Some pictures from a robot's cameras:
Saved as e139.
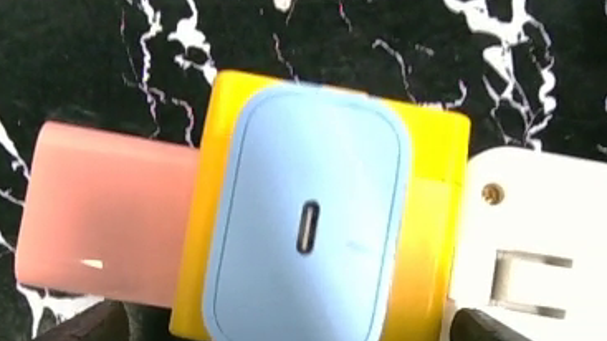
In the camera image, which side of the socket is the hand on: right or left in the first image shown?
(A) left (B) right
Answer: A
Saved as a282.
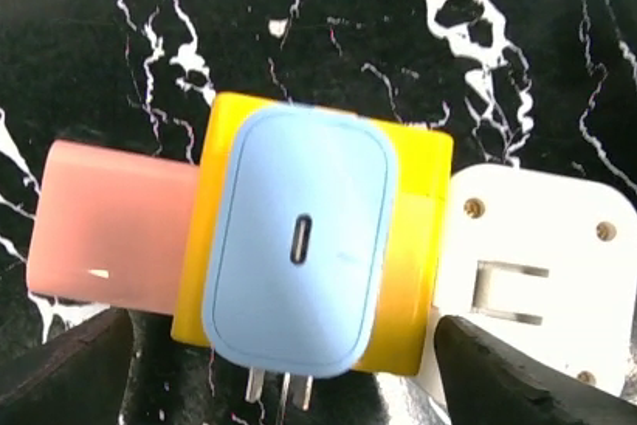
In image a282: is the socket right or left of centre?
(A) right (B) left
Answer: A
